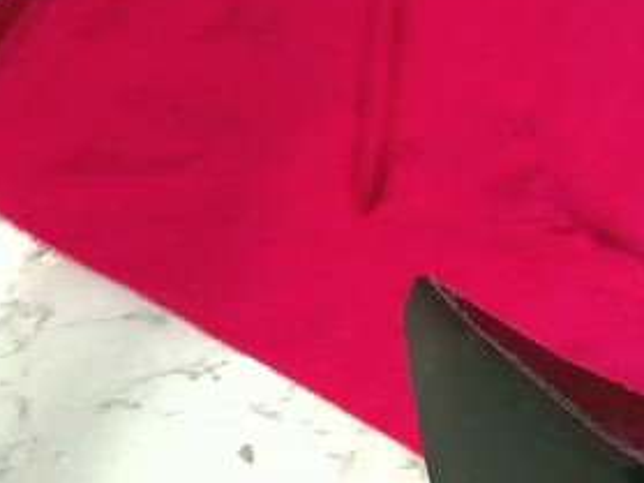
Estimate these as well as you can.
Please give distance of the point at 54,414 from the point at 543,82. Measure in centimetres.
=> 21.4 cm
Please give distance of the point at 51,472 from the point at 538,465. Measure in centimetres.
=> 24.5 cm
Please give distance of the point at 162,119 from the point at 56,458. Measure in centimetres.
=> 12.5 cm
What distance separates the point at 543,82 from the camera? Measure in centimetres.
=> 34.9 cm
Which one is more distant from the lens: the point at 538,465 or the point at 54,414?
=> the point at 54,414
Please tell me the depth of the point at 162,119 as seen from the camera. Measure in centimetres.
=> 27.8 cm
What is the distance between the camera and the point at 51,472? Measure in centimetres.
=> 30.9 cm
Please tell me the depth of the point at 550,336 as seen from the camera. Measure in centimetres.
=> 40.4 cm
